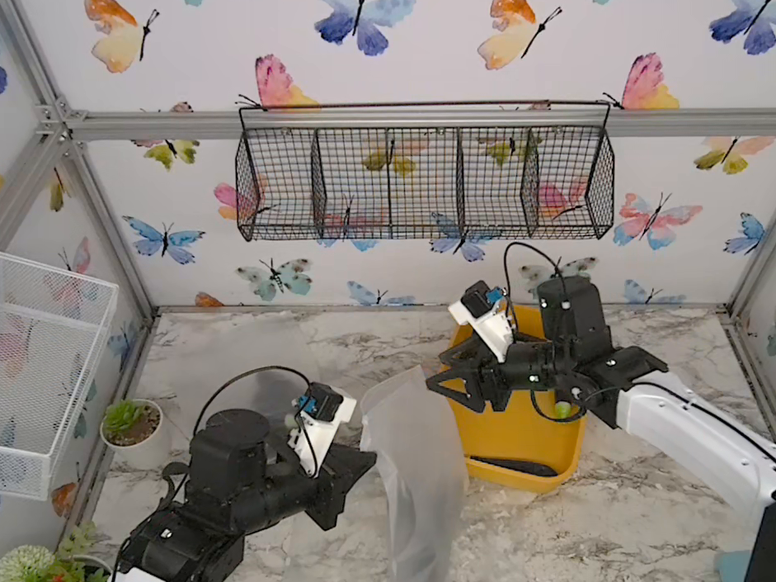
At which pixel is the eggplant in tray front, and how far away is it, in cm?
(529, 468), 96.1 cm
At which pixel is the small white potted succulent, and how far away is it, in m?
(128, 428), 0.947 m
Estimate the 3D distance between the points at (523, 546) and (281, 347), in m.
0.58
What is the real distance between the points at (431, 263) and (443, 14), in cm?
44.3
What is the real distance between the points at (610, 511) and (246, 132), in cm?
80.3
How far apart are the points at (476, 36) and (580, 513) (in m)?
0.72
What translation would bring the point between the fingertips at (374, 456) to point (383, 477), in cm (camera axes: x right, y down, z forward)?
1.1, 2.5, 0.1
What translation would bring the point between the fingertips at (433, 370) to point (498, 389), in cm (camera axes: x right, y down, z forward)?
7.5, 2.2, -7.4
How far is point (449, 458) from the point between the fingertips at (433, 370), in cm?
15.8
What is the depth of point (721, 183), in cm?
103.6
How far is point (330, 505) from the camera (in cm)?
63.3
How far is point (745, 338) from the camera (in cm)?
124.3
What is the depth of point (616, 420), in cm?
63.9
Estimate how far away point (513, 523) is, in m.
0.94
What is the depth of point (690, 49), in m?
0.90
